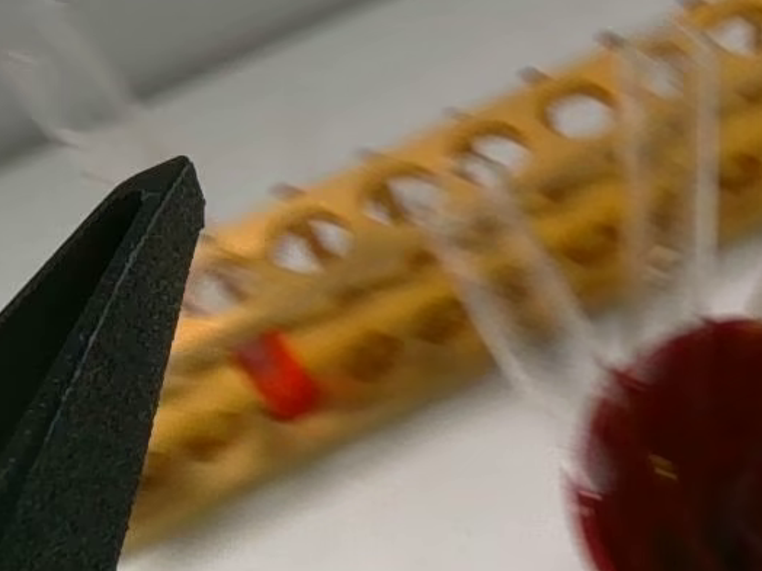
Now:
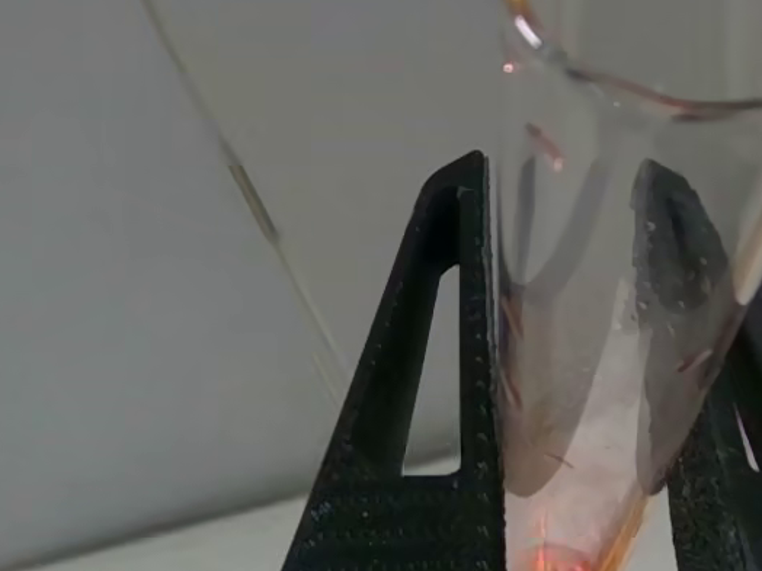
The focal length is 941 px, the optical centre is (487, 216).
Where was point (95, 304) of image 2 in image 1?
out of view
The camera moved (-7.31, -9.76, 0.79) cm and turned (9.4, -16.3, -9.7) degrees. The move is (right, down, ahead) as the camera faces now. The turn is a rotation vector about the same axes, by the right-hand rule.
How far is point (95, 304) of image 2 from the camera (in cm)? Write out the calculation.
In image 1: out of view, so can't triangulate
Depth ~ 41.5 cm
